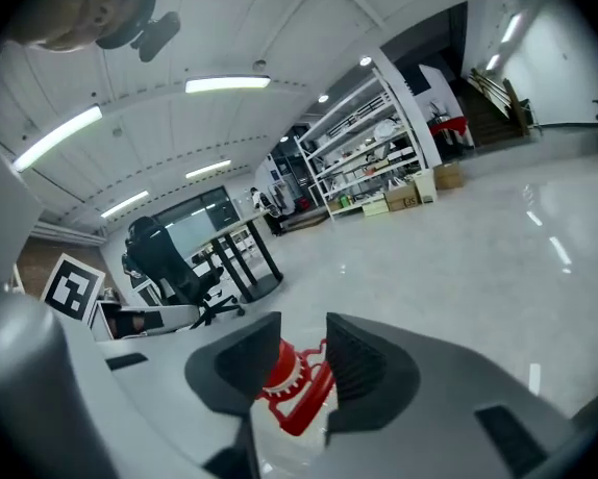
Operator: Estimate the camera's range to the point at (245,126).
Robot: 3.14m
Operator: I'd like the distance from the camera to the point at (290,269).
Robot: 1.92m
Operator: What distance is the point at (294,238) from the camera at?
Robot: 3.55m
